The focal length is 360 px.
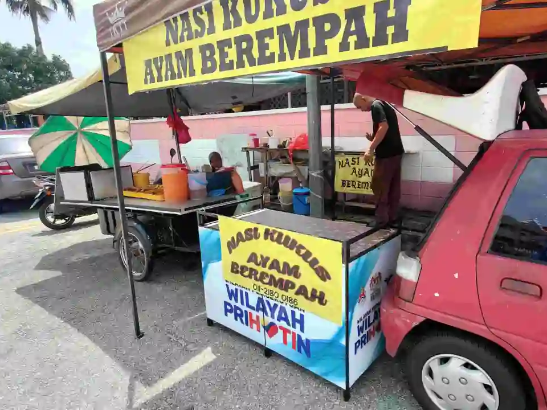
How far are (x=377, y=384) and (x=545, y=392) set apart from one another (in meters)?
1.04

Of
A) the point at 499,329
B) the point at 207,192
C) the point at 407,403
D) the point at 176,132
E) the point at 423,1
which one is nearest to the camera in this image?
the point at 423,1

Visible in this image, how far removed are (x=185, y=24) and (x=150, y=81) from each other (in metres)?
0.54

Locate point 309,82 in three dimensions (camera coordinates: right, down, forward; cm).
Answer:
(39, -130, 380)

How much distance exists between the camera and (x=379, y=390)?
2385mm

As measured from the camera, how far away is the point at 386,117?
4.15 metres

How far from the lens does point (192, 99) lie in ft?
21.3

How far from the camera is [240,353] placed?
2.90 metres

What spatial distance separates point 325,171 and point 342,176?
355 millimetres

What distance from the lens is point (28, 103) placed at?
15.2 ft

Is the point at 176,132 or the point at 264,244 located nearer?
the point at 264,244

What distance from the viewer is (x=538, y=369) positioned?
166 centimetres

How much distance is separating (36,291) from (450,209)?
4.62 metres

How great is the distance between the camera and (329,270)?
222 centimetres

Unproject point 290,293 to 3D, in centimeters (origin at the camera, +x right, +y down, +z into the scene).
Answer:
(13, 62, 251)

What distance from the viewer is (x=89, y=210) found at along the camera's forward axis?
5830 mm

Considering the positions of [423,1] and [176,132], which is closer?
[423,1]

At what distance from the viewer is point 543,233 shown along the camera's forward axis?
66.4 inches

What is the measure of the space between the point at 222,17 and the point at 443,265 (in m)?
1.87

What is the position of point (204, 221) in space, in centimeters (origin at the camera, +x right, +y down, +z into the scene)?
(-61, 15, 331)

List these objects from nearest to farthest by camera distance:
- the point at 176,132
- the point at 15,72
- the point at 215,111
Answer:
the point at 176,132 < the point at 215,111 < the point at 15,72

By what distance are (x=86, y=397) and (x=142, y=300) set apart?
4.72ft

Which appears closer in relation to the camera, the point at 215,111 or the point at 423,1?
the point at 423,1
